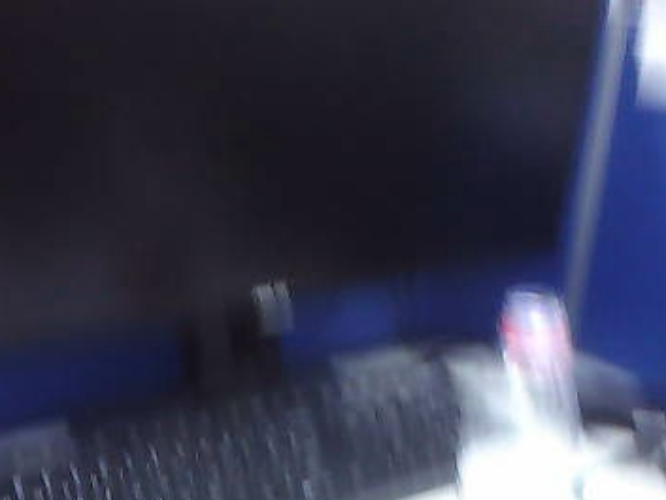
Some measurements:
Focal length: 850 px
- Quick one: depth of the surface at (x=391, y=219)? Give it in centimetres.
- 69.3 cm
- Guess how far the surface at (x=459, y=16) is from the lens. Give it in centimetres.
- 66.7 cm
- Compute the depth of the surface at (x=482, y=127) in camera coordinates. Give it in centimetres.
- 71.5 cm
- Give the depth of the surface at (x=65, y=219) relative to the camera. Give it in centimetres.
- 55.0 cm
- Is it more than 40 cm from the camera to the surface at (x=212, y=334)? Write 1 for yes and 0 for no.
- 1
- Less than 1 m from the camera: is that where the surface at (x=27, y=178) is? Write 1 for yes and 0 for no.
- 1
